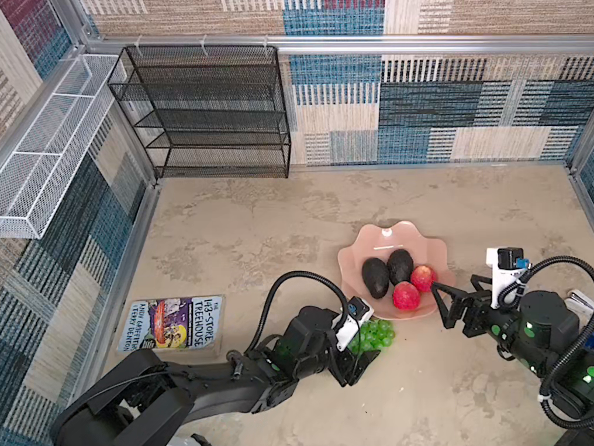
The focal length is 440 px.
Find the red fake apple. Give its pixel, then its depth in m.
(406, 297), 0.907 m
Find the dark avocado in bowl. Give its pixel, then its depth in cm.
(400, 263), 97.0 cm
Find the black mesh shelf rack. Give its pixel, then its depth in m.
(199, 112), 1.129 m
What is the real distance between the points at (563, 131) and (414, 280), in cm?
62.1
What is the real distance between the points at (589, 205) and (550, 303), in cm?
75.2
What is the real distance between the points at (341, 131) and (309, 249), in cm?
33.8
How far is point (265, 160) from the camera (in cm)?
125.6
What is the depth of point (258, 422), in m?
0.82
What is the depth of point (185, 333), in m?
0.91
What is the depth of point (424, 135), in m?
1.20
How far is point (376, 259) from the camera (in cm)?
99.1
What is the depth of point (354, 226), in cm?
110.7
